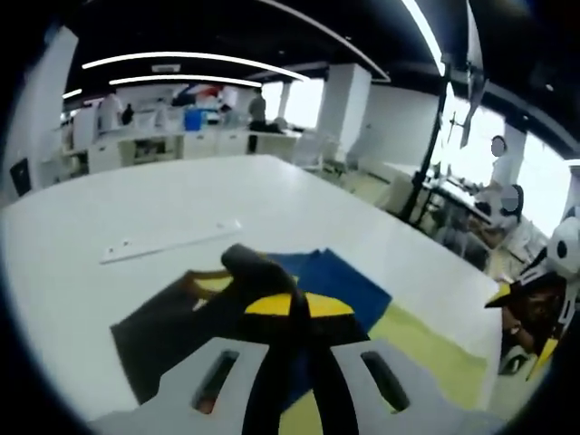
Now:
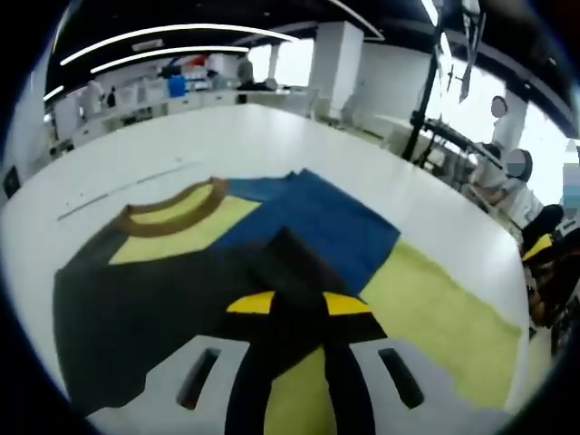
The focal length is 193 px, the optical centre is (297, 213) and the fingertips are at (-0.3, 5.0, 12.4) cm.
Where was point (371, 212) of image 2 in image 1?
[373, 285]
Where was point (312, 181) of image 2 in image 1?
[332, 260]
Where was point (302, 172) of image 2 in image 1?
[325, 252]
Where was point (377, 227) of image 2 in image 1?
[376, 296]
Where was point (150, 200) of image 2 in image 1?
[206, 267]
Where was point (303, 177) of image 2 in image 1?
[326, 256]
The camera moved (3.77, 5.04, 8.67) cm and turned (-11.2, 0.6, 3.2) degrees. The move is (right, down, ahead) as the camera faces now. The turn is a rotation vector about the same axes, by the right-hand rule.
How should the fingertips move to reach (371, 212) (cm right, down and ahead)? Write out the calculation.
In image 1: (373, 285)
Lens distortion: too large to triangulate
Depth by eye ≈ 19.7 cm
Right of the camera ≈ 7.9 cm
Down from the camera ≈ -0.1 cm
From the fingertips = (right, down, depth) - fingertips = (7.9, -0.1, 19.7) - (-0.3, 5.0, 12.4) = (8.2, -5.1, 7.3) cm
Between the fingers? no
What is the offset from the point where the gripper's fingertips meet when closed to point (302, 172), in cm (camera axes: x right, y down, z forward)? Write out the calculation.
In image 1: (325, 252)
Lens distortion: small
With the camera's turn undone = (325, 252) rotated by (11.2, -0.6, -3.2) degrees = (323, 212)
Shift in y = 212 - 172 = 40 px
Pixels from centre = 212 - 213 = -1 px
Depth = (focal length × move down - pixels from centre × move ahead) / shift = (193 × 5.04 - (-1) × 8.67) / 40 = (972.72 - (-8.67)) / 40 = 981.39 / 40 = 24.5 cm
Right of the camera = (x - centre x) × depth / focal length = (302 - 297) × 24.5 / 193 = 0.6 cm
Down from the camera = (y - centre y) × depth / focal length = (172 - 213) × 24.5 / 193 = -5.2 cm
From the fingertips = (right, down, depth) - fingertips = (0.6, -5.2, 24.5) - (-0.3, 5.0, 12.4) = (0.9, -10.2, 12.1) cm
Between the fingers? no
